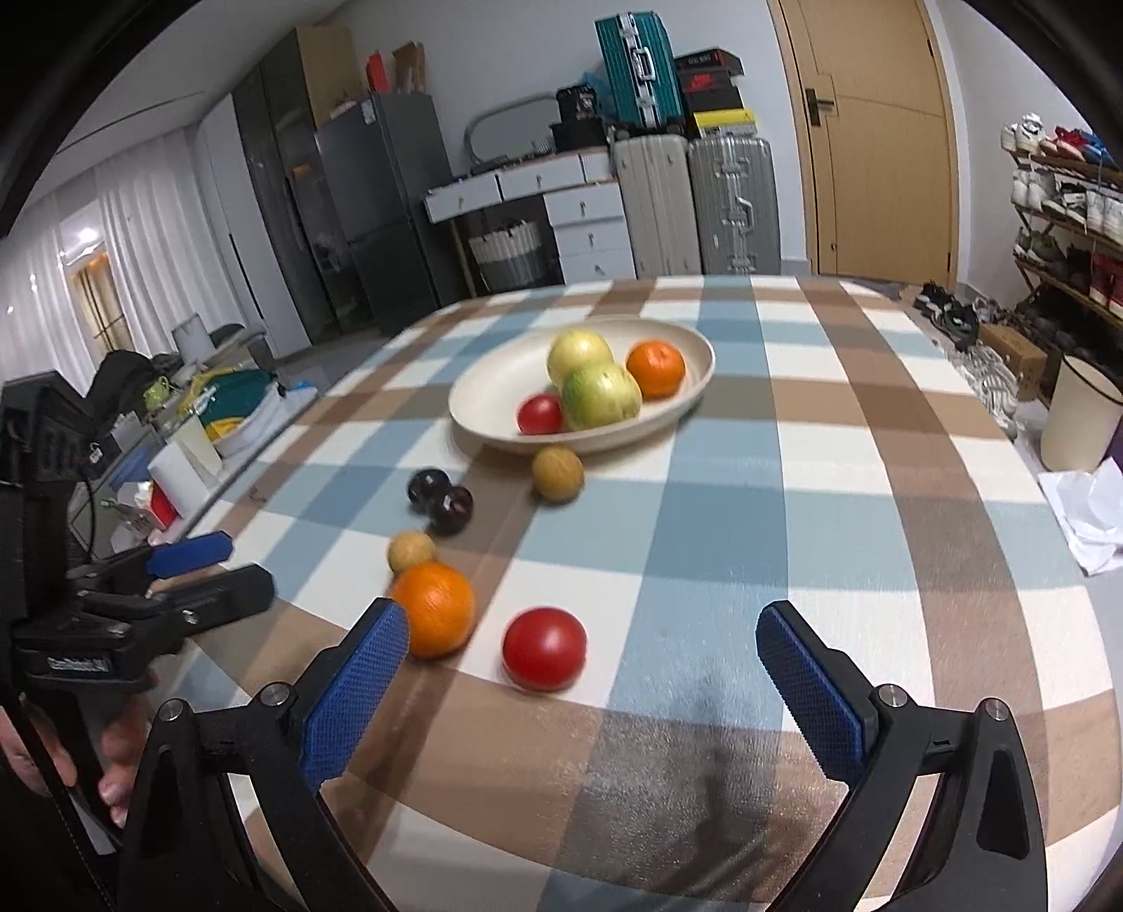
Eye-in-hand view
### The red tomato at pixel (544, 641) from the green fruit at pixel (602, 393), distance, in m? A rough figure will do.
0.14 m.

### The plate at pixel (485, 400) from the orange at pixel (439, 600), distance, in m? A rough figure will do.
0.21 m.

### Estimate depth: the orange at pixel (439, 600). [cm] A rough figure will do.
16 cm.

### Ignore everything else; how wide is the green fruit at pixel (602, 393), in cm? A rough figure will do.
4 cm.

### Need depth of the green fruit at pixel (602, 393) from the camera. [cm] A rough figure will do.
23 cm.

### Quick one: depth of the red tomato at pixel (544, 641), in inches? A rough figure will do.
6 in.

